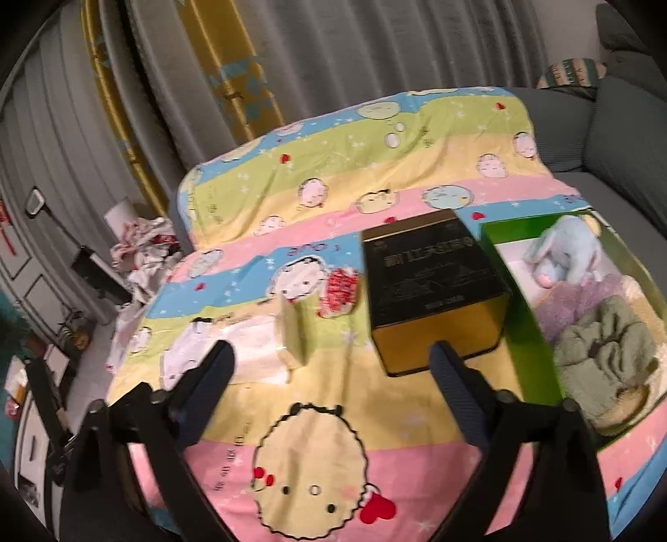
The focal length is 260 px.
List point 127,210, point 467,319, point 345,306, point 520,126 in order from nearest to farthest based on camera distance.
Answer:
point 467,319 → point 345,306 → point 520,126 → point 127,210

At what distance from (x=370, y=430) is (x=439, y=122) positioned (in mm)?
603

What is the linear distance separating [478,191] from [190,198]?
2.348 feet

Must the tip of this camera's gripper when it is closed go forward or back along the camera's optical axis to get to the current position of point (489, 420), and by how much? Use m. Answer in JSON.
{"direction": "back", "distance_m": 0.072}

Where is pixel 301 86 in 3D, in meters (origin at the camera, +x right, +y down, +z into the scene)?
(-0.125, -0.701, 0.769)

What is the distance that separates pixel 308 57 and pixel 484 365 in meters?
1.057

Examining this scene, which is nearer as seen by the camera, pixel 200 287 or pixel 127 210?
pixel 200 287

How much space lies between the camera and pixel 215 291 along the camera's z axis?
474mm

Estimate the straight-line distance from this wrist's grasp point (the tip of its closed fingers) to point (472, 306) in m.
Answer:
0.116

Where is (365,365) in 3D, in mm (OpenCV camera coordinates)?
(33, 101, 267)

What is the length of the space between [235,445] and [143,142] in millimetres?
1186

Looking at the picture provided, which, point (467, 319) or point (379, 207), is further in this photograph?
point (379, 207)

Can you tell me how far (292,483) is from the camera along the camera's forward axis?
18.1 cm

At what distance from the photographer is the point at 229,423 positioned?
254 millimetres

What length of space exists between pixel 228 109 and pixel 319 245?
0.801 metres

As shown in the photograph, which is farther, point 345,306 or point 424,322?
point 345,306

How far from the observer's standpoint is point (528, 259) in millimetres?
250

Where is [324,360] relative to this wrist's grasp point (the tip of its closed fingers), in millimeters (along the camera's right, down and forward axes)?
(-13, 65, 156)

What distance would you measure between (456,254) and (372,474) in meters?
0.214

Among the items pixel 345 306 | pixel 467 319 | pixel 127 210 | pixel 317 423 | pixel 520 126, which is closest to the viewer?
pixel 467 319

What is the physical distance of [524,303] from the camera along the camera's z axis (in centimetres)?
17.0

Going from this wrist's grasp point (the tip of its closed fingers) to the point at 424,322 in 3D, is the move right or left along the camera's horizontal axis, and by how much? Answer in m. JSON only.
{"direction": "right", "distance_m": 0.068}

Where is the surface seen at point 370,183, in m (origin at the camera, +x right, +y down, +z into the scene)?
(0.082, -0.205, 0.560)

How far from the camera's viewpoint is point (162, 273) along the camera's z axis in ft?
2.216

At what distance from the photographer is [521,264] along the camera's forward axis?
0.276m

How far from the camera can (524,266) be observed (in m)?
0.274

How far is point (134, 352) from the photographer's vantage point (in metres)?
0.400
